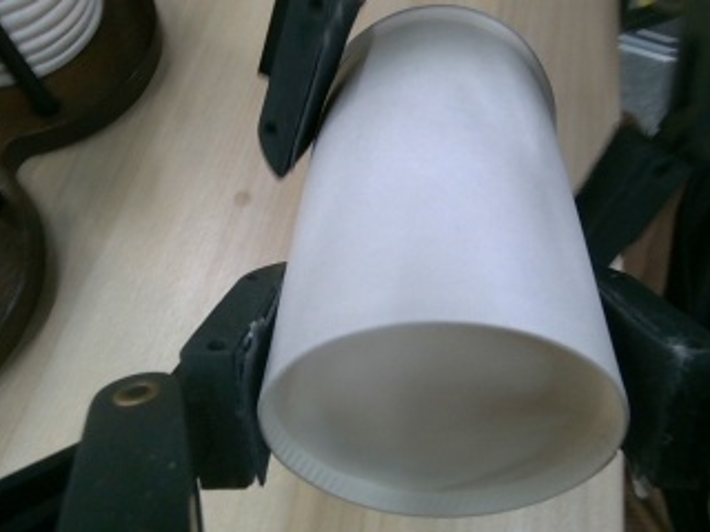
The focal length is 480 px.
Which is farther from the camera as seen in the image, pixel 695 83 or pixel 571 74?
pixel 571 74

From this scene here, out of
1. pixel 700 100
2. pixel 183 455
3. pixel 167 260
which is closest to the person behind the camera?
pixel 183 455

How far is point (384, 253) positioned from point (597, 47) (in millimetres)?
232

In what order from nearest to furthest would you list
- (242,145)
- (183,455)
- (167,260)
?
(183,455) < (167,260) < (242,145)

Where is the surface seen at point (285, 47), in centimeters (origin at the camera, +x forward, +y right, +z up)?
(9.8, -1.4, 4.4)

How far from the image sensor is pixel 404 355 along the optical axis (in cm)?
6.0

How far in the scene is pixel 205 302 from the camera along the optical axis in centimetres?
16.3

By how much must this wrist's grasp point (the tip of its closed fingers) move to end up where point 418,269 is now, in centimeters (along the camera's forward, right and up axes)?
(-5.4, -0.9, 0.7)

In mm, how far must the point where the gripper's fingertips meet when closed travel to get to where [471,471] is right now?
44

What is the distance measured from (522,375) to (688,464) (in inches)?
1.12

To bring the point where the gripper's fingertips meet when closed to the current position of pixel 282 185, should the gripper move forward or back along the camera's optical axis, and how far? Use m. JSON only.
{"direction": "forward", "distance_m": 0.070}

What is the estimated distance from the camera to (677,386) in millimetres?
60

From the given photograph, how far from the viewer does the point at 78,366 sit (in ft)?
0.497

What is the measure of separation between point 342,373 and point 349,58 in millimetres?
71

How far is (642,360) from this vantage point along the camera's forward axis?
0.066m

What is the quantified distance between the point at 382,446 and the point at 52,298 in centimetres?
13.2

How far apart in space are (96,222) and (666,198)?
16.9 centimetres

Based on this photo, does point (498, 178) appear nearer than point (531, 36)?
Yes

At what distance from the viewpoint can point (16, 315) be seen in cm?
14.7

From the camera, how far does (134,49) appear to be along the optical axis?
18.4 cm

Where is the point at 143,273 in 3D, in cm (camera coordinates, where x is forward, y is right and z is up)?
(16.4, -7.0, -0.3)

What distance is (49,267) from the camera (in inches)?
6.36

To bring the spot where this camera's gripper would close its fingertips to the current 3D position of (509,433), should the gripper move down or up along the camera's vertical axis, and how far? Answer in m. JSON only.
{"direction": "down", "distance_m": 0.017}

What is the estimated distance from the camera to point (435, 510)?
79mm

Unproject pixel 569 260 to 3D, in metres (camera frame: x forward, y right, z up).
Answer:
(0.067, 0.031, 0.001)

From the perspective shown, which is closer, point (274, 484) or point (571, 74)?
point (274, 484)
